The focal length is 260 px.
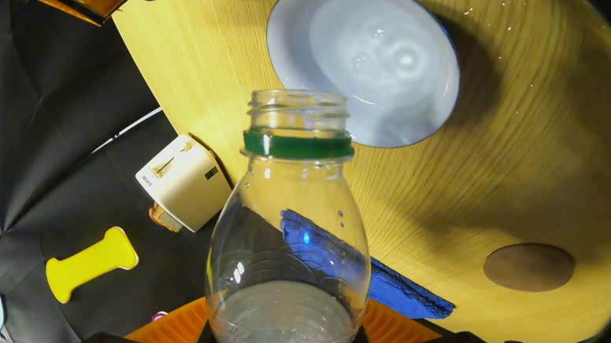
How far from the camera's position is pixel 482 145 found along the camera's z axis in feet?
0.42

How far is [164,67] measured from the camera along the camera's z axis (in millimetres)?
310

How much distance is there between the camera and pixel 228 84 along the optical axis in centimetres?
25.2

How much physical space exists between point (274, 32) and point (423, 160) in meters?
0.14

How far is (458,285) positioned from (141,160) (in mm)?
866

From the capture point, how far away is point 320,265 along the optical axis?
0.239 feet

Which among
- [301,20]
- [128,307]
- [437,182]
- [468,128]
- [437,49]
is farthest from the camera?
[128,307]

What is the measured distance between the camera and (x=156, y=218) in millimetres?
480

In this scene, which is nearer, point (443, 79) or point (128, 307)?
point (443, 79)

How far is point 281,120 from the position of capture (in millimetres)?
73

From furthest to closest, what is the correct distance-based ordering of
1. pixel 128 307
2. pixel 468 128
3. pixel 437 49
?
pixel 128 307
pixel 468 128
pixel 437 49

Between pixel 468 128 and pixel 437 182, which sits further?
pixel 437 182

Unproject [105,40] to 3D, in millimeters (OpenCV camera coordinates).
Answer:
(-642, -504, 522)

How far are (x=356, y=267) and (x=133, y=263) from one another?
0.59 m

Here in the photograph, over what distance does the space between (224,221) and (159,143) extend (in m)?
0.81

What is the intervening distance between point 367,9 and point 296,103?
0.201ft

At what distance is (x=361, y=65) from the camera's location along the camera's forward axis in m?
0.11

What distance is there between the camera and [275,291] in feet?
0.23

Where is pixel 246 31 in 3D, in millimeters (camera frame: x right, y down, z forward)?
(-43, -122, 163)

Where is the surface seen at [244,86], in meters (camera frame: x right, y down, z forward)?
(-0.060, -0.097, 0.237)

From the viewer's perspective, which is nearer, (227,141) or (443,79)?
(443,79)

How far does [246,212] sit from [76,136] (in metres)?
0.98

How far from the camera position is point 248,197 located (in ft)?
0.25
